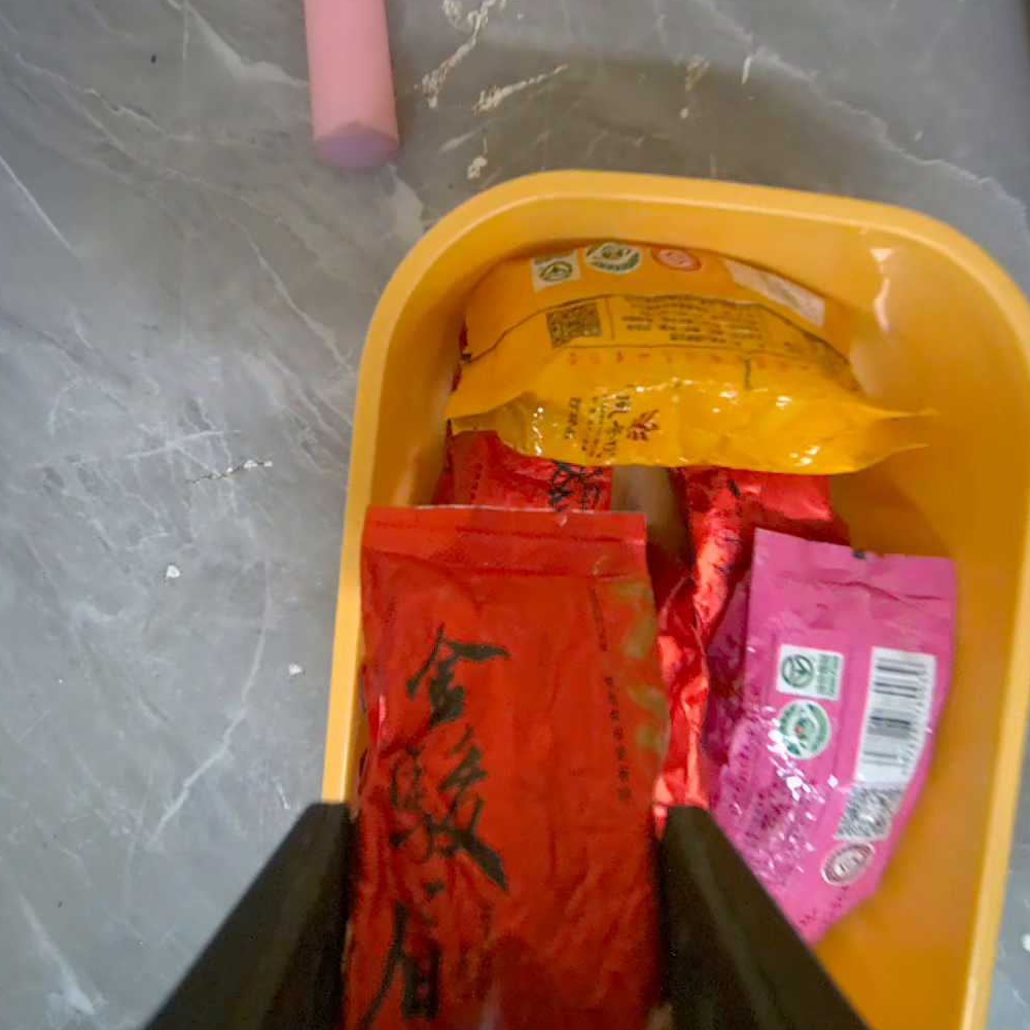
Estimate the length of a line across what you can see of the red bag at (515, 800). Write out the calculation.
Real span ≈ 3.7 cm
Edge pixels: (359, 796), (649, 805)
Span in the image = sqrt((649 - 359)^2 + (805 - 796)^2) = 290 px
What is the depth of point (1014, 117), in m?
0.22
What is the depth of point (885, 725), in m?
0.18
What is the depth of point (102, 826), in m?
0.23
